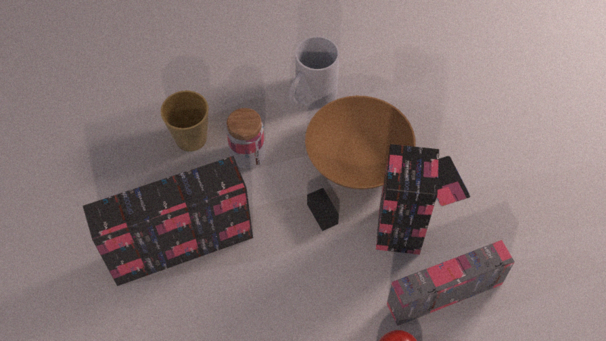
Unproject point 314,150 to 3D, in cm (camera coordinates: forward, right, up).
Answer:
(130.4, 1.9, 3.3)

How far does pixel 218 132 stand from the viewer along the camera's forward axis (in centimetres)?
135.9

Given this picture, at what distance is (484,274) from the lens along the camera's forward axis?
1130 millimetres

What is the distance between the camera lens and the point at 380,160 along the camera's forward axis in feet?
4.343

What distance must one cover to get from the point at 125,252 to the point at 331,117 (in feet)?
1.394

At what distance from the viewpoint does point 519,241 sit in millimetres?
1249

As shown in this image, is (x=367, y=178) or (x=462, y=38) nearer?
(x=367, y=178)

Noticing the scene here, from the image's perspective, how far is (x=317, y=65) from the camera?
4.575ft

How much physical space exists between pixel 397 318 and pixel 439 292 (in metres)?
0.083

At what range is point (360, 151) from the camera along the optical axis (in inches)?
52.48

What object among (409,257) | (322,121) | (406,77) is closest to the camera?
(409,257)

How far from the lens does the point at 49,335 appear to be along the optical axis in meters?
1.173

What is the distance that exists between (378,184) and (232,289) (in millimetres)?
283

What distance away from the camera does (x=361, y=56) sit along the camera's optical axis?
4.742ft

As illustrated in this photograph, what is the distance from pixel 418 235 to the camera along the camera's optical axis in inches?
46.53

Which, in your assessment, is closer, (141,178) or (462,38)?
(141,178)

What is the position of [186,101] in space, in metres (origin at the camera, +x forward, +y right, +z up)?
(1.316, -0.197, 0.117)

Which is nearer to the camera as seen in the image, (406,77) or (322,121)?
(322,121)

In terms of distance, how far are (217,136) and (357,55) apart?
0.308 metres

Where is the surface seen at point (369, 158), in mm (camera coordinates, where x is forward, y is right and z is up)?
(1326, 113, 20)

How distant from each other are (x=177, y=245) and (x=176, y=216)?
0.295ft

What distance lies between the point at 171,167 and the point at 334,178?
27.9 cm

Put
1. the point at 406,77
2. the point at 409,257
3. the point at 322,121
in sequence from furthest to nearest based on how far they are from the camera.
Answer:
the point at 406,77 > the point at 322,121 > the point at 409,257
